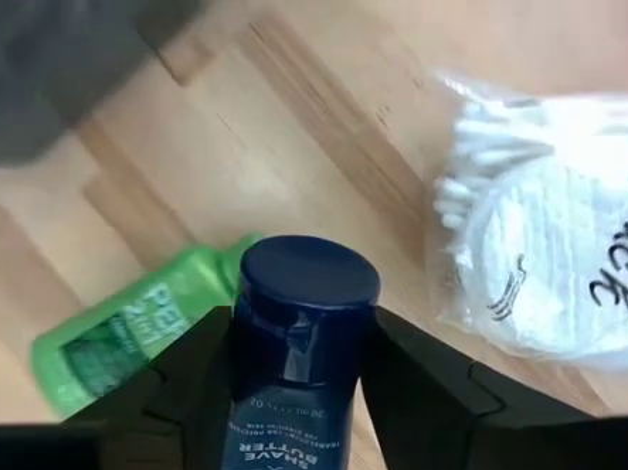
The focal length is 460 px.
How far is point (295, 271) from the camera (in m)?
0.092
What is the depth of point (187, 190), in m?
0.174
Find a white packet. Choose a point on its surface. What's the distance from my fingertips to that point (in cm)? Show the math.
Where the fingertips would meet: pixel (304, 330), depth: about 10.9 cm
White packet: pixel (587, 241), depth: about 11.6 cm
Ahead = object depth - fingertip depth = 11.6 - 10.9 = 0.7 cm
Right of the fingertips: about 7.3 cm
Down from the fingertips: about -2.1 cm
Distance = sqrt(ahead^2 + right^2 + down^2) = sqrt(0.7^2 + 7.3^2 + (-2.1)^2) = 7.6 cm
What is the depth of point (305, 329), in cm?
8.4
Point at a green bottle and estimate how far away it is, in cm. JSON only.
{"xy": [129, 347], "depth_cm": 15.6}
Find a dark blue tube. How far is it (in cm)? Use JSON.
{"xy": [305, 305], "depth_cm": 8.3}
